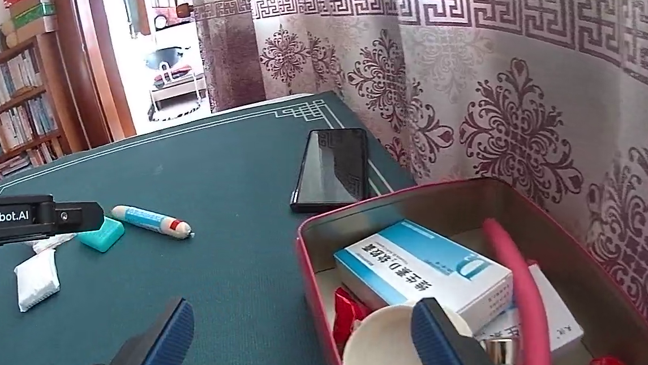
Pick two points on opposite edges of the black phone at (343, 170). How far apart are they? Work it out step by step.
Real span ≈ 7.5 cm
Edge pixels: (300, 170), (367, 170)
Apparent span = 367 − 300 = 67 px
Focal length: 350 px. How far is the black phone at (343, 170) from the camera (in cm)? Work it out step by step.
Distance = focal length × real span / apparent span = 350 × 7.5 / 67 = 39.2 cm
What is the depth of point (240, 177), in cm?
41.2
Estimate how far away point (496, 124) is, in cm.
27.7
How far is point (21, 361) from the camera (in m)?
0.215
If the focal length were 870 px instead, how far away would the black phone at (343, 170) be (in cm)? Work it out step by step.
Distance = focal length × real span / apparent span = 870 × 7.5 / 67 = 97.4 cm
